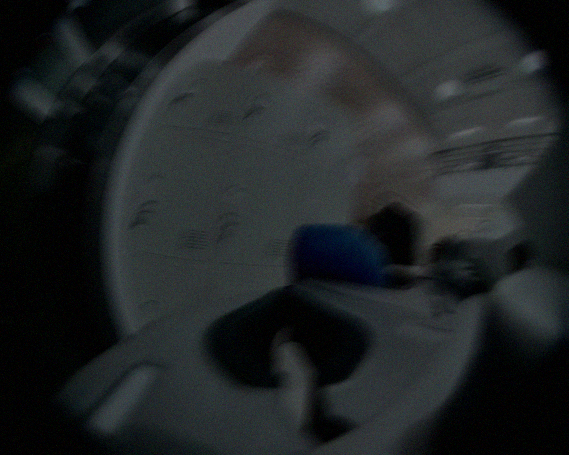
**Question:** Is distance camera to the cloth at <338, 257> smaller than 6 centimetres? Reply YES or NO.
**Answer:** NO

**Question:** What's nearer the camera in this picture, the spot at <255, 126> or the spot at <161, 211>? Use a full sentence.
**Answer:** In this photo, of the spot at <255, 126> and the spot at <161, 211>, the one closer to the camera is the spot at <161, 211>.

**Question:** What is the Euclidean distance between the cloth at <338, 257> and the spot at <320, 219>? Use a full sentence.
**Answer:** The direct distance between the cloth at <338, 257> and the spot at <320, 219> works out to 46.1 centimetres.

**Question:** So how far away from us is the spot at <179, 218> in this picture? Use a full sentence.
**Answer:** Looking through the camera, the spot at <179, 218> is about 36.3 centimetres away.

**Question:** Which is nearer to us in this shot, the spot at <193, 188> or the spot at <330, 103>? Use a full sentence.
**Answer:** From the camera's viewpoint, the closer of the spot at <193, 188> and the spot at <330, 103> is the spot at <193, 188>.

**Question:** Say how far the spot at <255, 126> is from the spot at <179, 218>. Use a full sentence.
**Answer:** The vector from the spot at <255, 126> to the spot at <179, 218> has a length of 43.1 centimetres.

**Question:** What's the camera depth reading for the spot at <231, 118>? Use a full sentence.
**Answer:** The image puts the spot at <231, 118> at a depth of 40.9 centimetres.

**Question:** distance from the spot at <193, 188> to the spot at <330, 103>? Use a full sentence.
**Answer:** The distance separating the spot at <193, 188> and the spot at <330, 103> is roughly 81.5 centimetres.

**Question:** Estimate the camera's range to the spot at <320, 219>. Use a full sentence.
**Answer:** The spot at <320, 219> has a depth from the camera of 54.7 centimetres.

